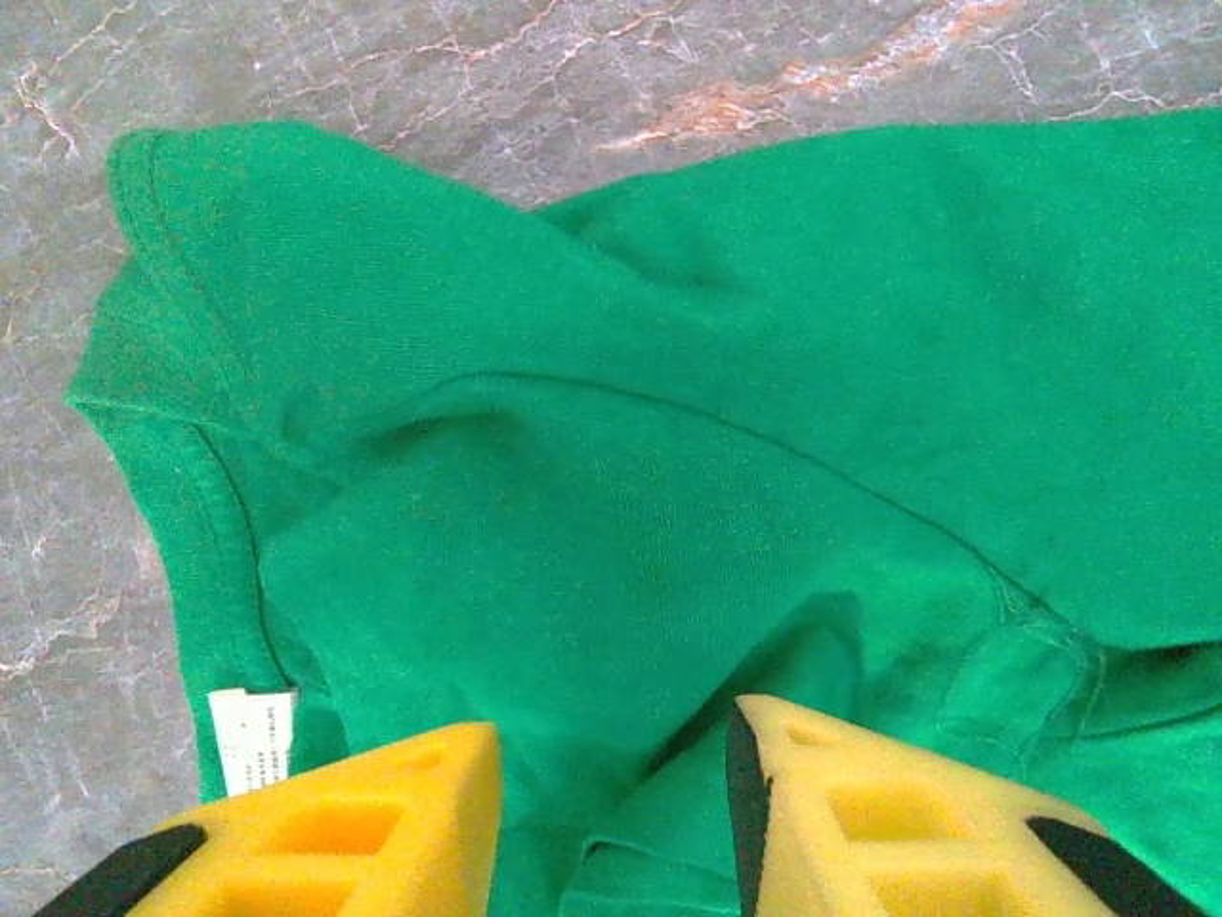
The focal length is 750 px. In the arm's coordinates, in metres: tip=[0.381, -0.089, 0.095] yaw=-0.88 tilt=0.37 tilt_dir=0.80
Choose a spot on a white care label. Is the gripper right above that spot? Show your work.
White care label: pixel (252, 725)
Going straight down, the gripper lands at: (626, 603)
Gap right in the picture ≈ -0.092 m
Gap up in the picture ≈ -0.036 m
Picture right, in the arm's axes = (cos(yaw), sin(yaw)) = (cos(-0.88), sin(-0.88)) = (0.637, -0.771)
Picture up, in the arm's axes = (-sin(yaw), cos(yaw)) = (0.771, 0.637)
Move = gap right × picture right + gap up × picture up = -0.092 × (0.637, -0.771) + (-0.036) × (0.771, 0.637) = (-0.086, 0.048) m
New position = tip + move = (0.381, -0.089) + (-0.086, 0.048) = (0.295, -0.041) m
Length of the move = √((-0.086)² + 0.048²) = 0.098 m
Lined up (within 0.02 m)? 0.098 ≥ 0.02, so no
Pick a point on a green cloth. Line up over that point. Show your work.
Green cloth: pixel (837, 425)
Going straight down, the gripper lands at: (626, 603)
Gap right in the picture ≈ 0.044 m
Gap up in the picture ≈ 0.036 m
Picture right, in the arm's axes = (cos(yaw), sin(yaw)) = (cos(-0.88), sin(-0.88)) = (0.637, -0.771)
Picture up, in the arm's axes = (-sin(yaw), cos(yaw)) = (0.771, 0.637)
Move = gap right × picture right + gap up × picture up = 0.044 × (0.637, -0.771) + 0.036 × (0.771, 0.637) = (0.056, -0.011) m
New position = tip + move = (0.381, -0.089) + (0.056, -0.011) = (0.437, -0.100) m
Length of the move = √(0.056² + (-0.011)²) = 0.057 m
Lined up already (within 0.02 m)? 0.057 ≥ 0.02, so no
